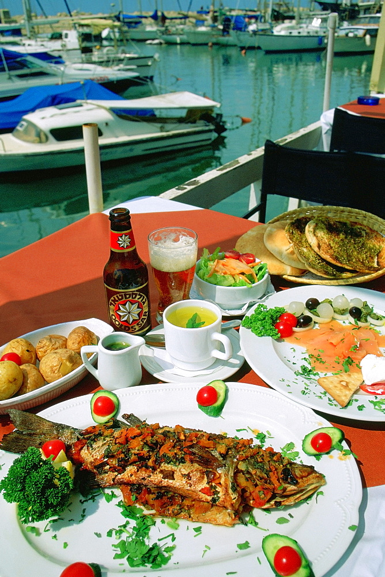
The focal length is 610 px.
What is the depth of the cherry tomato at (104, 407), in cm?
76.7
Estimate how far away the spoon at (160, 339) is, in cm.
89.9
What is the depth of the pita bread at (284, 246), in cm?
108.5
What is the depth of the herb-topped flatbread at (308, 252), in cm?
106.1
